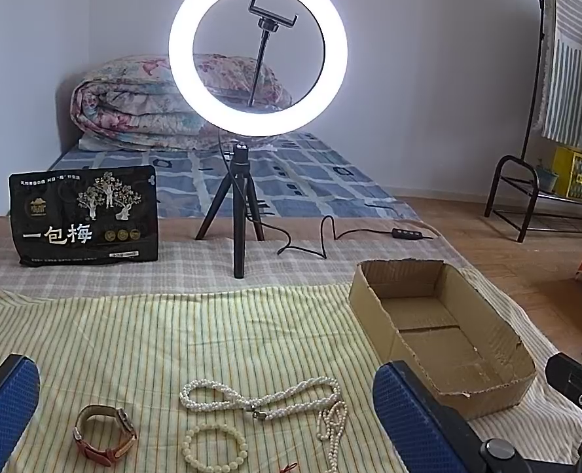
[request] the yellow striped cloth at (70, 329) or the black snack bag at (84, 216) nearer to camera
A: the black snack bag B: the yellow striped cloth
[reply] B: the yellow striped cloth
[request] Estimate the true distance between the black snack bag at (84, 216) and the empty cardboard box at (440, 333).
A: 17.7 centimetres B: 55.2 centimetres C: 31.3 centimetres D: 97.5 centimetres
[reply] B: 55.2 centimetres
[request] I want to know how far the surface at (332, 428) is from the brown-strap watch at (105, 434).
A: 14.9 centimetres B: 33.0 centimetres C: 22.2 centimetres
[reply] C: 22.2 centimetres
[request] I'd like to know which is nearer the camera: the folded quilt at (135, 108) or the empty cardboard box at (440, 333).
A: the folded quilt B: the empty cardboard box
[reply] B: the empty cardboard box
